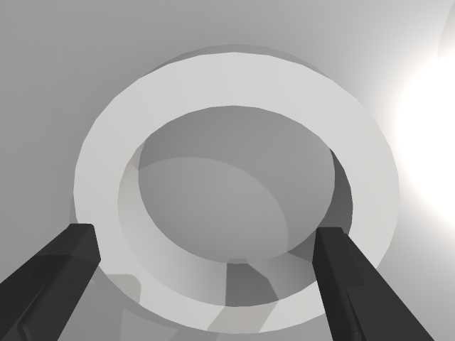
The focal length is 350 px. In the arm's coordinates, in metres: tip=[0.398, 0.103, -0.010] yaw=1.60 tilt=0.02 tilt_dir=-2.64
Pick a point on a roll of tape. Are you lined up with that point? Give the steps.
Roll of tape: at (197, 278)
Going straight down, the gripper lands at: (214, 184)
Error right in the picture ≈ -0.007 m
Error up in the picture ≈ -0.036 m
Picture right, in the arm's axes = (cos(yaw), sin(yaw)) = (cos(1.60), sin(1.60)) = (-0.029, 1.000)
Picture up, in the arm's axes = (-sin(yaw), cos(yaw)) = (-1.000, -0.029)
Move = error right * picture right + error up * picture up = -0.007 * (-0.029, 1.000) + (-0.036) * (-1.000, -0.029) = (0.036, -0.006) m
Target = tip + move = (0.398, 0.103) + (0.036, -0.006) = (0.434, 0.097) m
Distance to move = sqrt(0.036^2 + (-0.006)^2) = 0.036 m
Lined up (within 0.02 m)? 0.036 >= 0.02, so no
